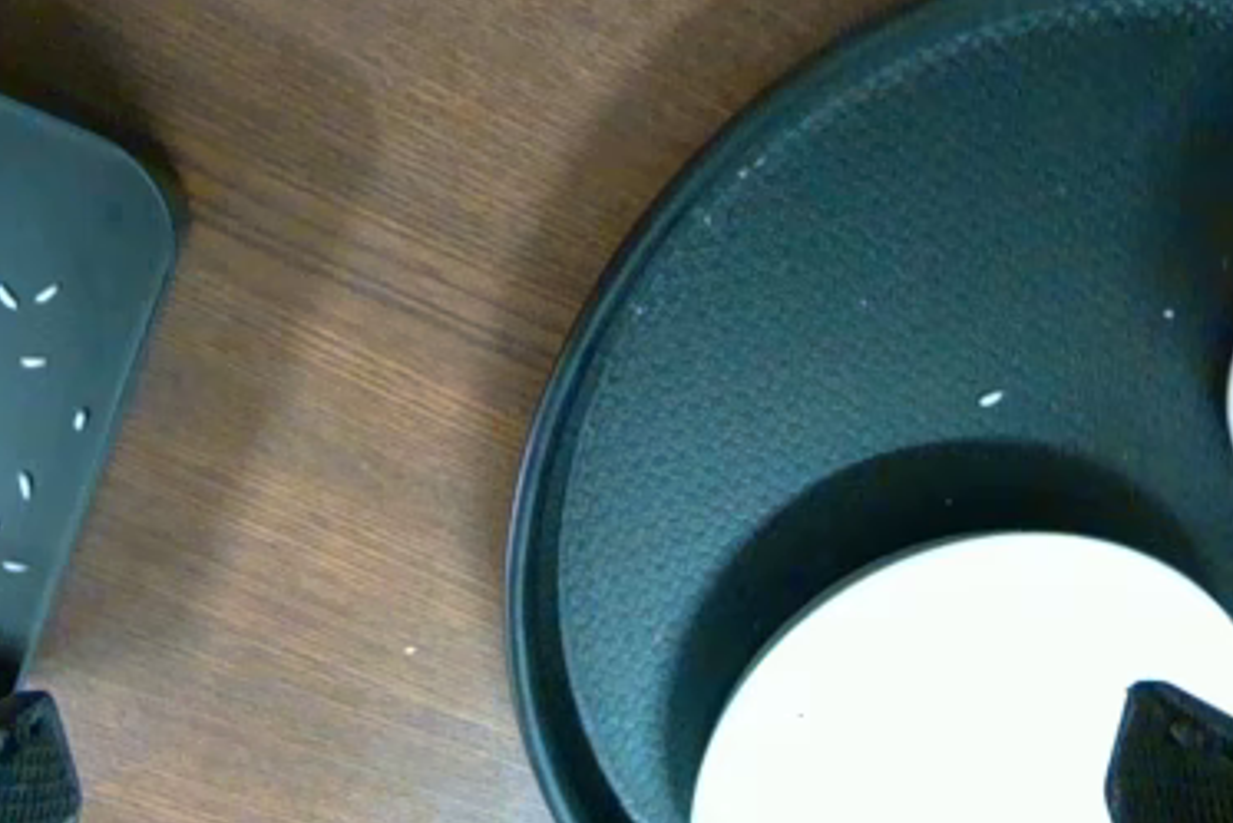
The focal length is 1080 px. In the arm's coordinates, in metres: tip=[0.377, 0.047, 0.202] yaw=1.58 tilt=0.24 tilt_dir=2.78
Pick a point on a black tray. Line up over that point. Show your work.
Black tray: at (1006, 206)
Where the gripper would land: (531, 313)
Error right in the picture ≈ 0.135 m
Error up in the picture ≈ 0.031 m
Picture right, in the arm's axes = (cos(yaw), sin(yaw)) = (cos(1.58), sin(1.58)) = (-0.009, 1.000)
Picture up, in the arm's axes = (-sin(yaw), cos(yaw)) = (-1.000, -0.009)
Move = error right × picture right + error up × picture up = 0.135 × (-0.009, 1.000) + 0.031 × (-1.000, -0.009) = (-0.032, 0.135) m
Target = tip + move = (0.377, 0.047) + (-0.032, 0.135) = (0.345, 0.182) m
Length of the move = √((-0.032)² + 0.135²) = 0.139 m
Lined up before the move (within 0.02 m)? 0.139 ≥ 0.02, so no
